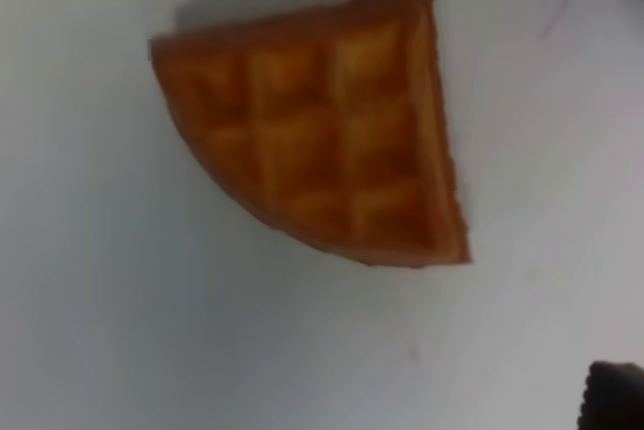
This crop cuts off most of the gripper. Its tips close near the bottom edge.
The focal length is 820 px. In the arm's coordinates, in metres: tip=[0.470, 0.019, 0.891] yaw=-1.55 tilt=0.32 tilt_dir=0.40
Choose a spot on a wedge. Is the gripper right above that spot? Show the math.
Wedge: pixel (326, 125)
Going straight down, the gripper lands at: (285, 267)
Gap right in the picture ≈ 0.011 m
Gap up in the picture ≈ 0.044 m
Picture right, in the arm's axes = (cos(yaw), sin(yaw)) = (cos(-1.55), sin(-1.55)) = (0.021, -1.000)
Picture up, in the arm's axes = (-sin(yaw), cos(yaw)) = (1.000, 0.021)
Move = gap right × picture right + gap up × picture up = 0.011 × (0.021, -1.000) + 0.044 × (1.000, 0.021) = (0.044, -0.010) m
New position = tip + move = (0.470, 0.019) + (0.044, -0.010) = (0.514, 0.009) m
Distance to move = √(0.044² + (-0.010)²) = 0.045 m
Lined up (within 0.02 m)? 0.045 ≥ 0.02, so no
